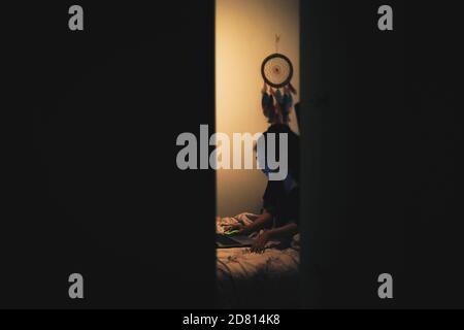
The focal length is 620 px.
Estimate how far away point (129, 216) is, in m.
1.583
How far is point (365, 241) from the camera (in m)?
1.605
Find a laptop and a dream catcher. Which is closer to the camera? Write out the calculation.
Laptop: pixel (232, 241), depth: about 240.1 cm
Dream catcher: pixel (277, 86), depth: about 308.0 cm
Comparison: 240.1 < 308.0
Closer to the camera: laptop
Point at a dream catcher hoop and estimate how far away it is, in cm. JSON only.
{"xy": [276, 70], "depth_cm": 308.0}
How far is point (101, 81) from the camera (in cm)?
156.8
